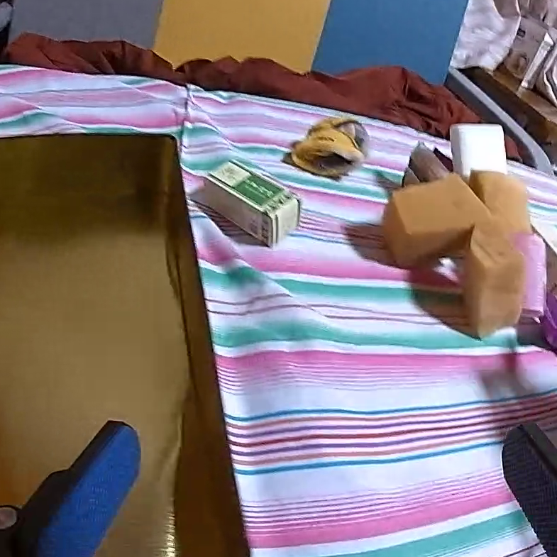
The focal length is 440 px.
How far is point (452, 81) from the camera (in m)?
1.034
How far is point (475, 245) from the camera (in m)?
0.296
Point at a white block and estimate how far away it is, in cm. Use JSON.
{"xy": [477, 148], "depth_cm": 36.9}
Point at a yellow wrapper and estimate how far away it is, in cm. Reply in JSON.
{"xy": [331, 145], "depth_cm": 37.7}
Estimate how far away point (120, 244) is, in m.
0.272
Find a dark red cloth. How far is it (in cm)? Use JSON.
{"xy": [252, 77], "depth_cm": 49.7}
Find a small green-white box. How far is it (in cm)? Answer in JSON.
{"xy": [252, 205], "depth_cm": 29.0}
